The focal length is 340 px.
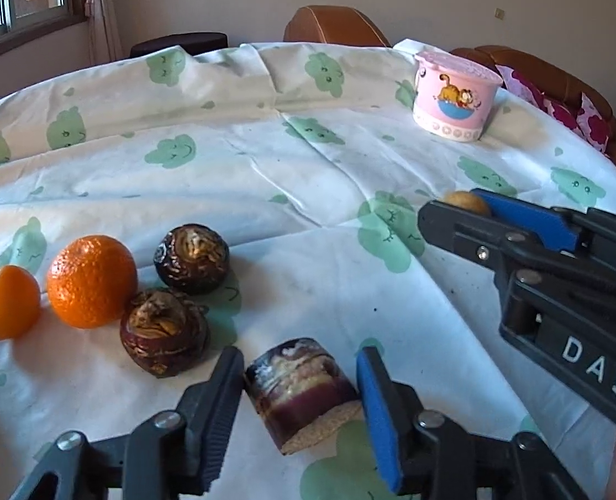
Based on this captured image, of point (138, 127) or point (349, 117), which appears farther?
point (349, 117)

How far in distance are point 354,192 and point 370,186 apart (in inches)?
0.51

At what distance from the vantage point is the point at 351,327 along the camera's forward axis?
0.15 metres

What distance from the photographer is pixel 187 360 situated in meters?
0.12

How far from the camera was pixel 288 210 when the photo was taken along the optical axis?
0.691 feet

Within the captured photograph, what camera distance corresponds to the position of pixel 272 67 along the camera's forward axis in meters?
0.33

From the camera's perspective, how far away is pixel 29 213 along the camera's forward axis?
0.607 ft

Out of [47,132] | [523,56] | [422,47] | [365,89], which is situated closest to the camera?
[47,132]

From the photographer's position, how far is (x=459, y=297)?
0.17 m

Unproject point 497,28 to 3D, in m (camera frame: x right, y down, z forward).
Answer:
(1.512, -1.789, 1.950)

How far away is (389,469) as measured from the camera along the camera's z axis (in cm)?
6.7

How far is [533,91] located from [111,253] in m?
2.48

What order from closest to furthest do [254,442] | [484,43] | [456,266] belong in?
[254,442] < [456,266] < [484,43]

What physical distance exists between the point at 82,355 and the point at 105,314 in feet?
0.09

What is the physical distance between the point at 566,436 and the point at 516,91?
2.33 metres

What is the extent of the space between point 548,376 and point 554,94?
2921mm

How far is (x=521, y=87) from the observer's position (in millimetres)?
1693

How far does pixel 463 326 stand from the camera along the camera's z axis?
0.495 feet

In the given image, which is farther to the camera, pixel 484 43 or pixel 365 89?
pixel 484 43

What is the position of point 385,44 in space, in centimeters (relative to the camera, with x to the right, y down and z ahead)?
(29.8, -79.0, 110.1)

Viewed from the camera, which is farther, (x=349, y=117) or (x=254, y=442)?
(x=349, y=117)

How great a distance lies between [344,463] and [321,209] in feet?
0.49

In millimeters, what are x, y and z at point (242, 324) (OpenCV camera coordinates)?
(-30, 34, 148)
